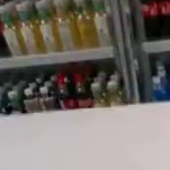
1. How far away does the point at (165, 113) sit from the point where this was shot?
54.0 cm.
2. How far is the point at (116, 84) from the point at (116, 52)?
17.0 cm.
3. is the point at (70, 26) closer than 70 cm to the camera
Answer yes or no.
No.
